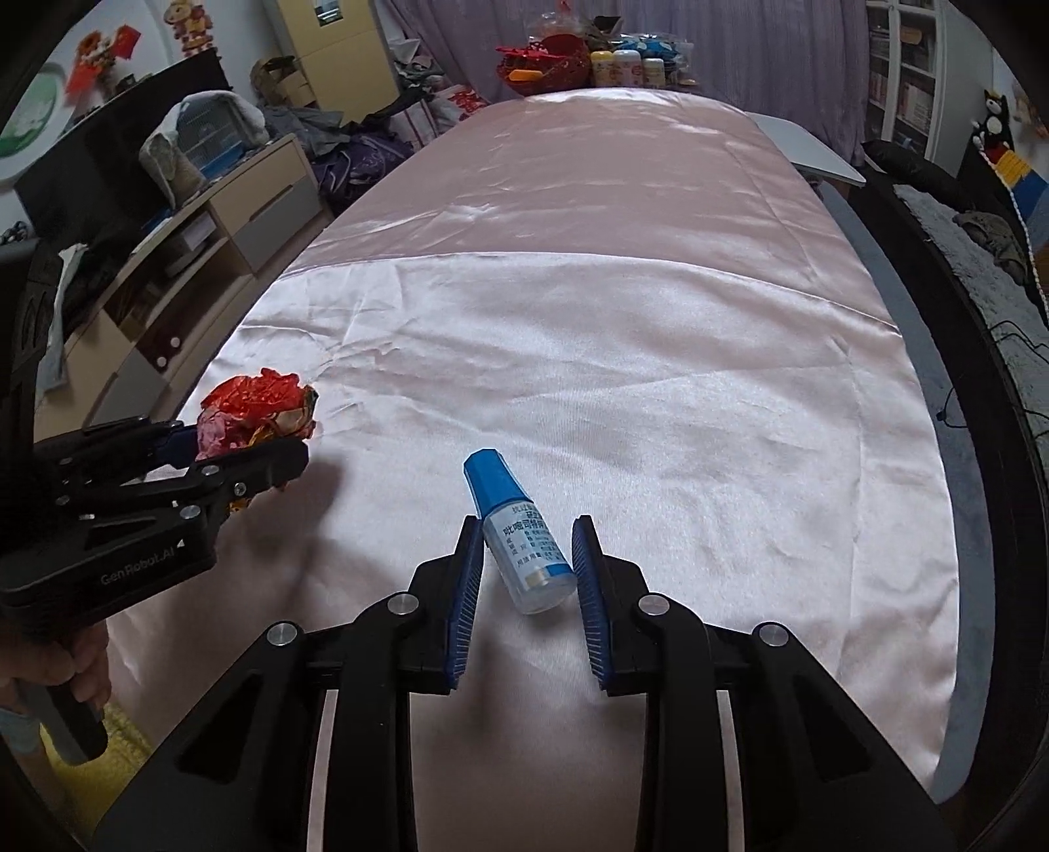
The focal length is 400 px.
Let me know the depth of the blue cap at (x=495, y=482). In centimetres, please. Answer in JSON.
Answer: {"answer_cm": 13.0}
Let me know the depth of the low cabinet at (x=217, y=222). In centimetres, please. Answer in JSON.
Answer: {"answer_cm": 94.7}
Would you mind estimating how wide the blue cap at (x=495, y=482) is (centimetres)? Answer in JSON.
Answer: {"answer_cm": 1.5}
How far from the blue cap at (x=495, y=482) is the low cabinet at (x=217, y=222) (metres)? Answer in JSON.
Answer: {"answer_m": 1.514}
